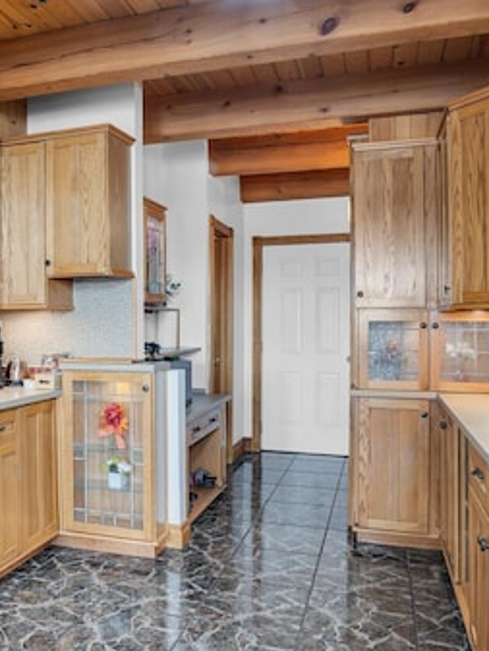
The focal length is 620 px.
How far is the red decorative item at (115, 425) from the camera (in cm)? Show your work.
Endpoints: (118, 402), (118, 450)
True size ≈ 27.2 cm
Size in pixels = 450 - 402 = 48 px
Distance from the camera = focal length * true size / size in pixels = 620 * 27.2 / 48 = 351.3 cm
